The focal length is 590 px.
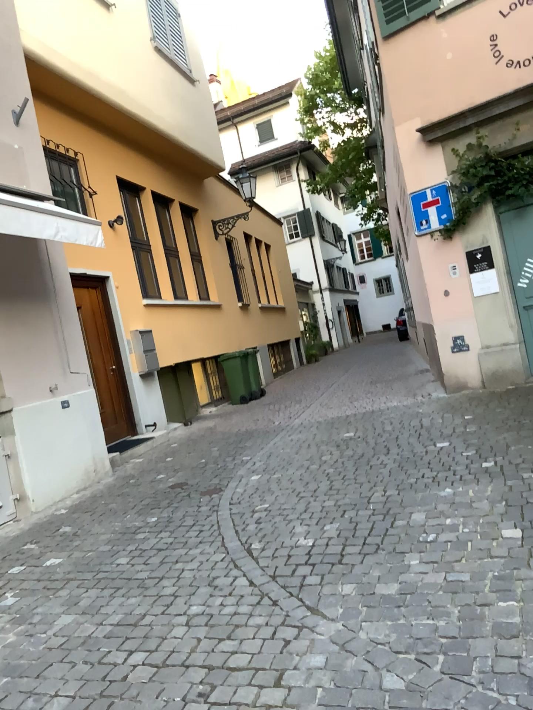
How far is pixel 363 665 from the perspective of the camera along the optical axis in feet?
7.43

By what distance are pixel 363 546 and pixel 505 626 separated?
108 cm

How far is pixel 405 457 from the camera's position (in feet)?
16.2

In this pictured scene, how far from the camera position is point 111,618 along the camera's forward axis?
9.90 feet

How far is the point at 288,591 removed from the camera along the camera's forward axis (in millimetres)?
3012

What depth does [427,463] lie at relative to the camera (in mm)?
4648

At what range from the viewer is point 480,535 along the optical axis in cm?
318

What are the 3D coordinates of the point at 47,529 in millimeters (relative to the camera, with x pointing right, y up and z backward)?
(-1742, -1460, -4727)

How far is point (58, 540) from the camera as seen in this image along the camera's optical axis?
173 inches

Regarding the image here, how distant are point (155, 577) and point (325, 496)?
1.43 metres

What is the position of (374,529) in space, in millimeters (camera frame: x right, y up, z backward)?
(659, -1099, -3559)

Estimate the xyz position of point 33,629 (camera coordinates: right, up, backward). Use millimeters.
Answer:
(-1186, -1445, -3025)

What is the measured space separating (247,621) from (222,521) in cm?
153

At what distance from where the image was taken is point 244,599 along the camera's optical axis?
3.01m

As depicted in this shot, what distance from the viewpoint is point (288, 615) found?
2.76 meters
